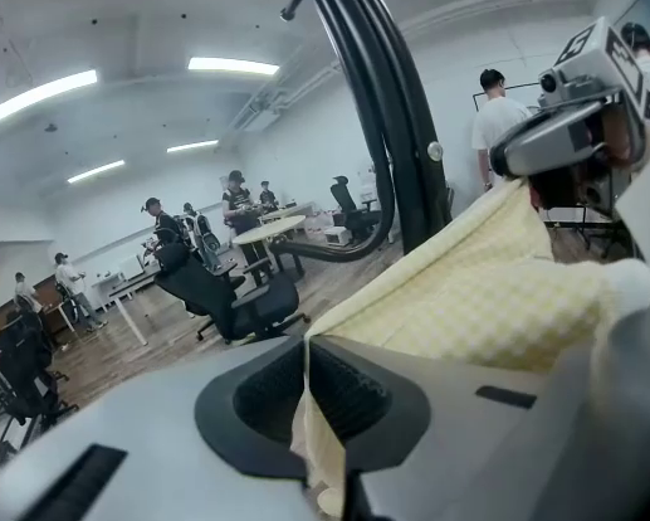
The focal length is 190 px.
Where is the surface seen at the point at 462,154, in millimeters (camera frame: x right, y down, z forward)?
(1882, -1383, 2072)

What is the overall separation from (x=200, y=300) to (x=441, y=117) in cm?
334.6

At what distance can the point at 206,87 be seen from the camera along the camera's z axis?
2.030 meters

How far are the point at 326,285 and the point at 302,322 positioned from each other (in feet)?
2.021

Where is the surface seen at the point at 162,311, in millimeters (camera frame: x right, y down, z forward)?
(-2558, 870, 2383)

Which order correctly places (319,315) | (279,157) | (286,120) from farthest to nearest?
(279,157), (286,120), (319,315)

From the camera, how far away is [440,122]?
2034mm

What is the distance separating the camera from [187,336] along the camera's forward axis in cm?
171.9

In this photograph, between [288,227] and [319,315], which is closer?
[319,315]

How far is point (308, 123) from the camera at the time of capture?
3255 mm

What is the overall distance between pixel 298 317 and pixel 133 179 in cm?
506.4

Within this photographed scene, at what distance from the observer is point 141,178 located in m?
3.089

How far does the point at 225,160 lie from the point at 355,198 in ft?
13.478

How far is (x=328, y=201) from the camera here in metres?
3.802

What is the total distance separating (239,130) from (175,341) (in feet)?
13.943

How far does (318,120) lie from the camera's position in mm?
3093

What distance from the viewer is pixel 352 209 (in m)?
2.757

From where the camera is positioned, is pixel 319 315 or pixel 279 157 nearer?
pixel 319 315

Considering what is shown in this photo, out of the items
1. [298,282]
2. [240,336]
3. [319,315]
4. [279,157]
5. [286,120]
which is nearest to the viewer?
[240,336]

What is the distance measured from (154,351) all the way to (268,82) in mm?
4017

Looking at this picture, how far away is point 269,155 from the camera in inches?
168.27

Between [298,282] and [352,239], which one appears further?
[352,239]

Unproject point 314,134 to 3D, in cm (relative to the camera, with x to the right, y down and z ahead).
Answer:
(-15.6, -248.2, 327.2)
